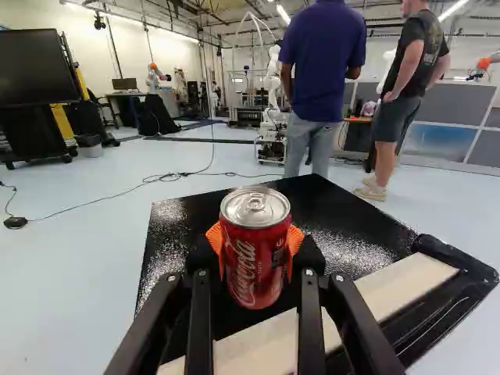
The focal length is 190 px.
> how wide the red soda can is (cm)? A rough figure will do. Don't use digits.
Five centimetres
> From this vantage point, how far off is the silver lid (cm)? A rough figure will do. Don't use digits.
Fourteen centimetres
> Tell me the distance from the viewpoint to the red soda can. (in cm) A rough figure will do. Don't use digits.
Fifteen centimetres
